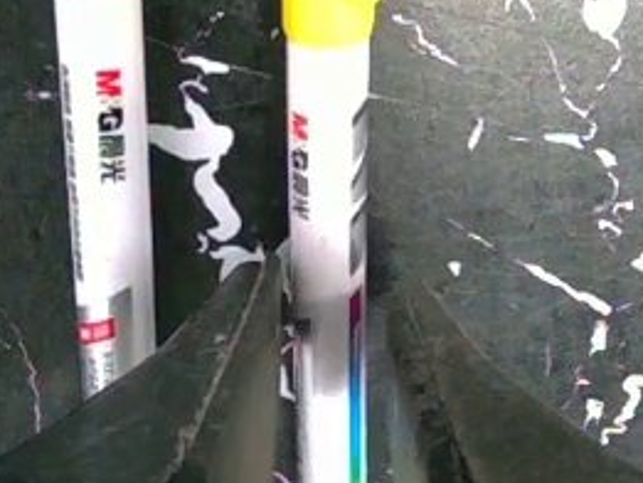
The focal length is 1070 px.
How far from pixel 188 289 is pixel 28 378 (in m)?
0.028

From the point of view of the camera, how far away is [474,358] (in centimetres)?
10.4

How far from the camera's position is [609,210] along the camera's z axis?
0.154m

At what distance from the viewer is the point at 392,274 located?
0.511ft

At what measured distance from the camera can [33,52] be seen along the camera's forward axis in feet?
0.433

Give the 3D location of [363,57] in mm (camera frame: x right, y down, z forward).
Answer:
(5, -22, 128)

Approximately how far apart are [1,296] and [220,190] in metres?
0.035

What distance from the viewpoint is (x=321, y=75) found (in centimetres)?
12.5

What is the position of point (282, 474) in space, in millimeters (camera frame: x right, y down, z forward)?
(-6, 37, 175)

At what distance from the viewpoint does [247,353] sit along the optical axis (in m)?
0.118

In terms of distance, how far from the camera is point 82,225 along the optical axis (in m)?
0.136

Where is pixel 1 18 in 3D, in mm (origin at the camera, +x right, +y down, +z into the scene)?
(-39, -27, 129)

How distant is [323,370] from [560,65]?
5.3cm

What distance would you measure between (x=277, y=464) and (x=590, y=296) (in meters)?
0.056

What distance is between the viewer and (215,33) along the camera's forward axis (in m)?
0.133

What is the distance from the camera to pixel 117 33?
0.399ft
